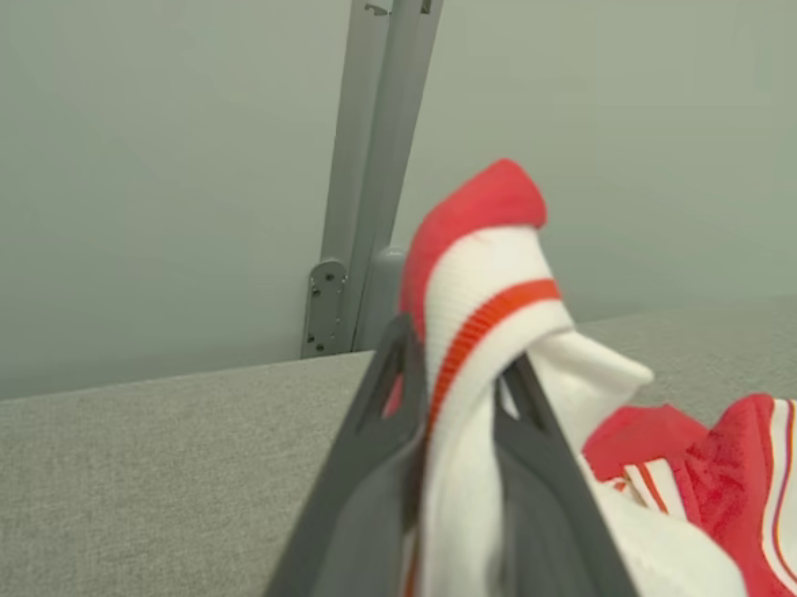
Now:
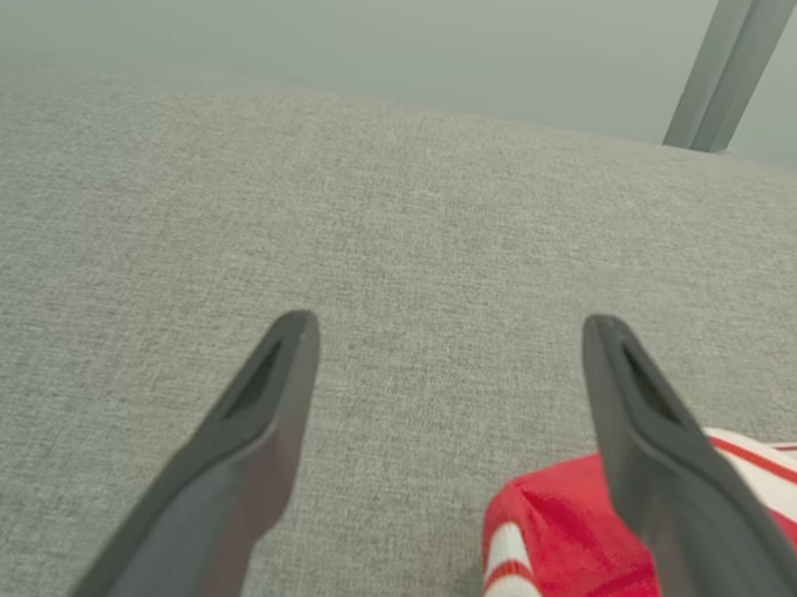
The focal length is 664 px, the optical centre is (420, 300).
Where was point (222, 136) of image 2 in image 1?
out of view
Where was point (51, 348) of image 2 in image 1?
out of view
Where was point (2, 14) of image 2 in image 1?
out of view
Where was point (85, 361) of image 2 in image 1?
out of view
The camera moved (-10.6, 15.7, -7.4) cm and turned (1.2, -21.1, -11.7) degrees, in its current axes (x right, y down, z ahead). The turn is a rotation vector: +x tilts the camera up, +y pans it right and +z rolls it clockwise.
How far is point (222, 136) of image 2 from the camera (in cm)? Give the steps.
In image 1: out of view, so can't triangulate
Depth by eye ~ 30.5 cm
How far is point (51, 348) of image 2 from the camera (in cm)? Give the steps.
In image 1: out of view, so can't triangulate
Depth by eye ~ 19.3 cm
